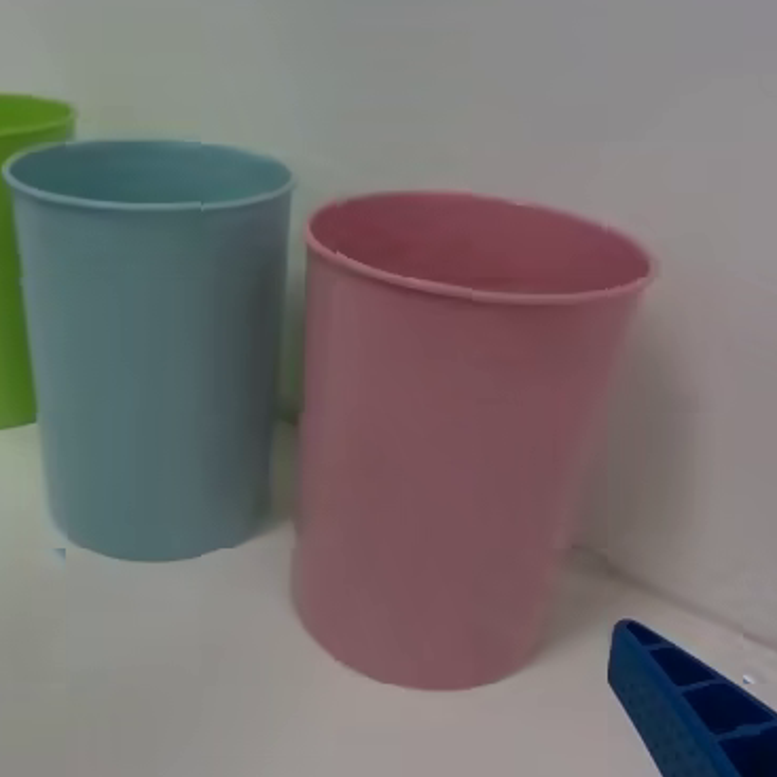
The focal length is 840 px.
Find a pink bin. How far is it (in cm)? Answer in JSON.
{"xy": [452, 396], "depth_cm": 34.8}
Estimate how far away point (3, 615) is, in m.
0.467
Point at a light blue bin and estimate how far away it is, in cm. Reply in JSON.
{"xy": [153, 308], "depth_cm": 42.7}
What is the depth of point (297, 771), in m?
0.389
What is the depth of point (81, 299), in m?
0.430
